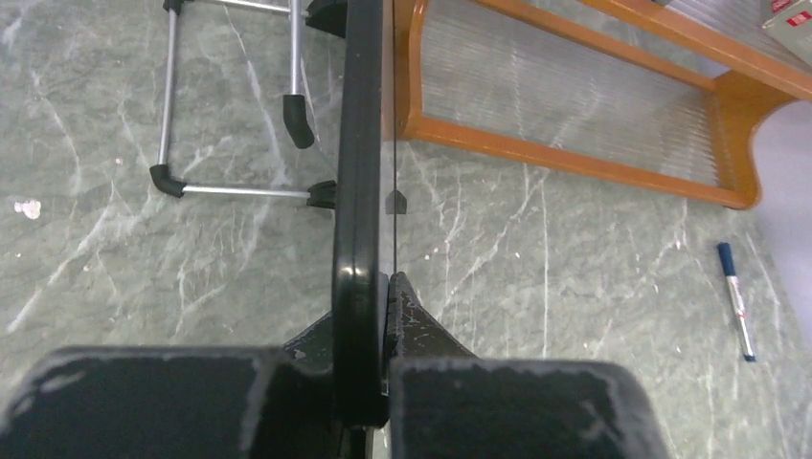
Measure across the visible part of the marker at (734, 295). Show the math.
Real size ~ 14.3 cm
Edges: (722, 242), (750, 362)
Size in pixels = sqrt((750 - 722)**2 + (362 - 242)**2) = 123 px
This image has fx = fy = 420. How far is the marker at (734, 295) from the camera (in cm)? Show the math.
Depth = focal length * real size / size in pixels = 420 * 14.3 / 123 = 48.8 cm
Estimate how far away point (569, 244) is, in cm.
40.8
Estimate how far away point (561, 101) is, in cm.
45.6
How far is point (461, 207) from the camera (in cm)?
36.5
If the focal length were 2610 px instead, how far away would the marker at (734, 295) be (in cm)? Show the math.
Depth = focal length * real size / size in pixels = 2610 * 14.3 / 123 = 303.4 cm
